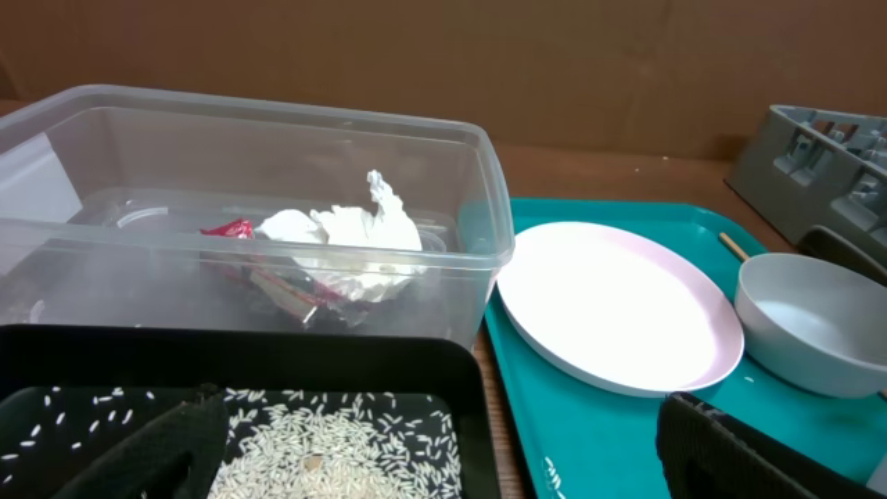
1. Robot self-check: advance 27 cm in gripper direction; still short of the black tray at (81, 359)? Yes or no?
no
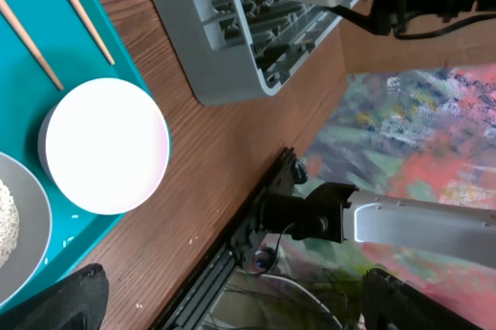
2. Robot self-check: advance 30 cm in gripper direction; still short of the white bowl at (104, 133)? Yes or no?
no
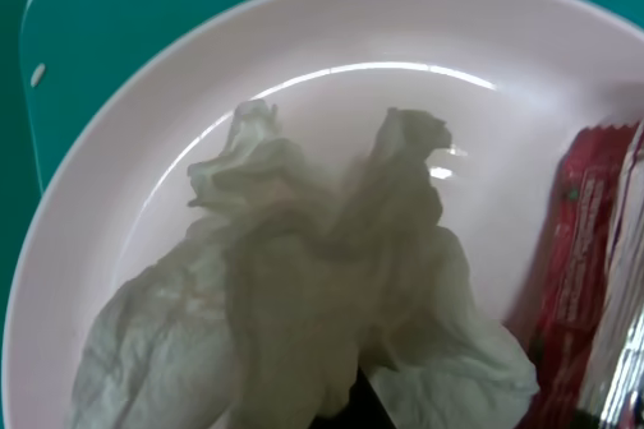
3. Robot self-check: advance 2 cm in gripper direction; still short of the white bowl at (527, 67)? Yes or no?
yes
